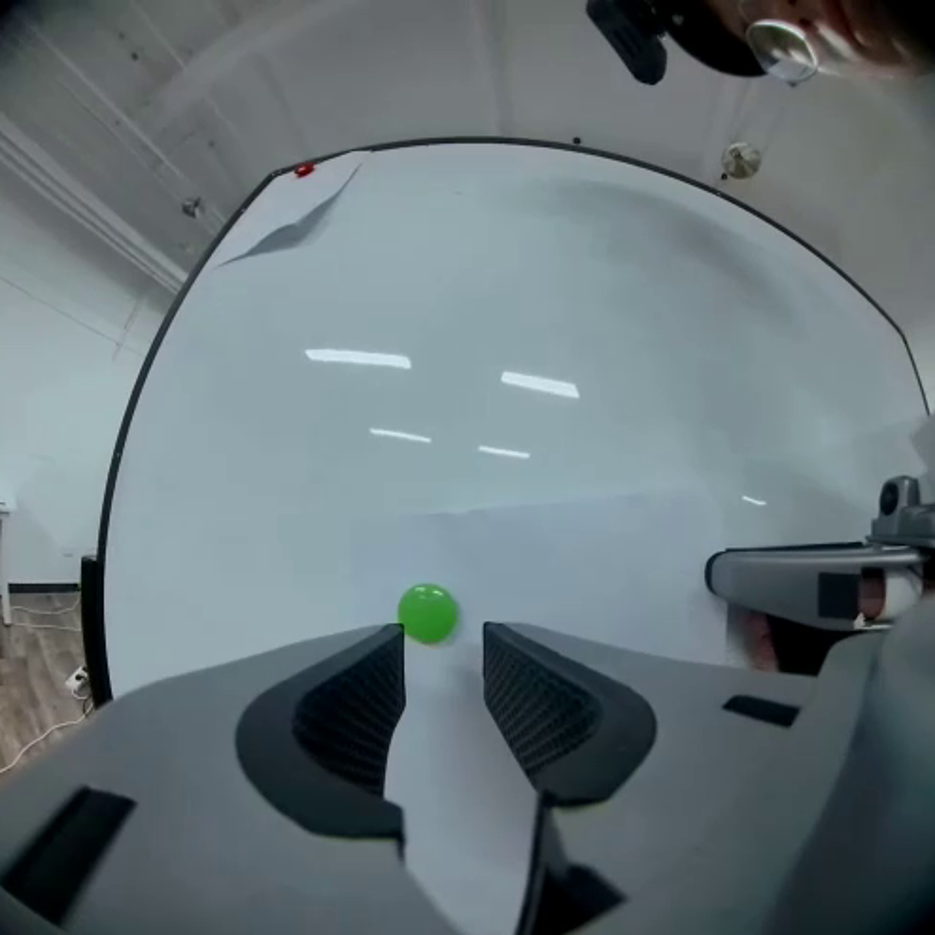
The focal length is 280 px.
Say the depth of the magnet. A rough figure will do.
The distance between the camera and the magnet comes out to 14 centimetres.
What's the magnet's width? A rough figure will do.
Measured across, the magnet comes to 3 centimetres.
